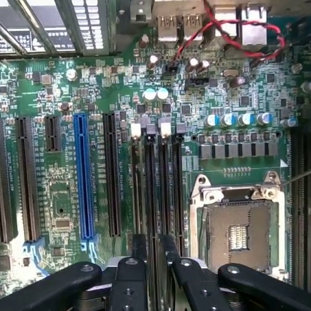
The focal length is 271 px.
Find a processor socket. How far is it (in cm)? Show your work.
Location: (239, 230)
Edge pixels: (189, 228), (286, 225)
Size in pixels = sqrt((286 - 189)**2 + (228 - 225)**2) = 97 px
Actual size ~ 7.9 cm
Distance = focal length * actual size / size in pixels = 271 * 7.9 / 97 = 22.1 cm
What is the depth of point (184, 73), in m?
0.20
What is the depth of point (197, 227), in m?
0.21
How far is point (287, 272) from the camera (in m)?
0.22
